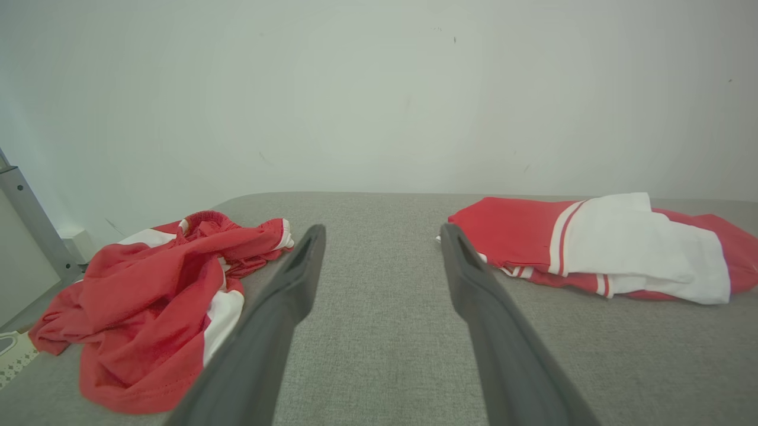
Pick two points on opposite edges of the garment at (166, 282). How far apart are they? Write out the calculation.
True span ≈ 24.2 cm
Edges: (83, 395), (218, 212)
Apparent span = √((218 - 83)² + (395 - 212)²) = 227 px
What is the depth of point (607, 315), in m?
0.247
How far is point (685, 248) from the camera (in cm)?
26.2
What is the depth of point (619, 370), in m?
0.208
